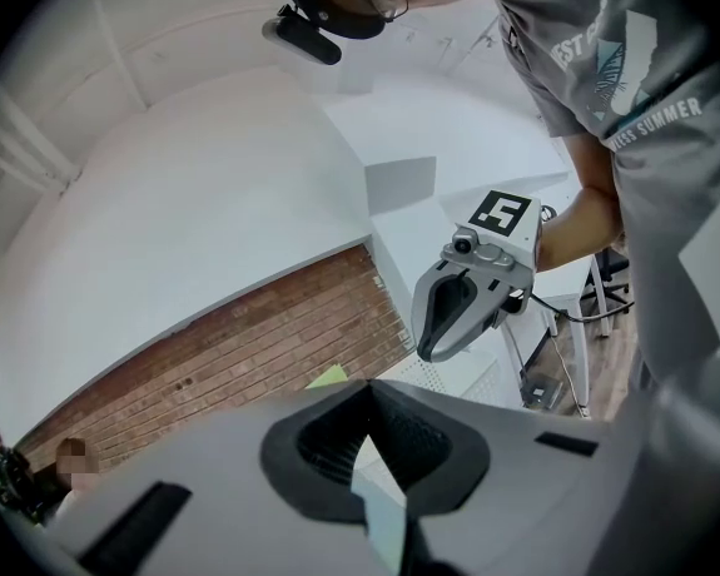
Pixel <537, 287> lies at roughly 762 millimeters from the camera.
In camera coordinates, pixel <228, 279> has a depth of 642 millimeters.
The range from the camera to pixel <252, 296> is 764 millimeters.
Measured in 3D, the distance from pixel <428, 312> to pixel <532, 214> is 149 millimeters.
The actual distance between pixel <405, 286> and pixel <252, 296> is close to 656 millimeters.
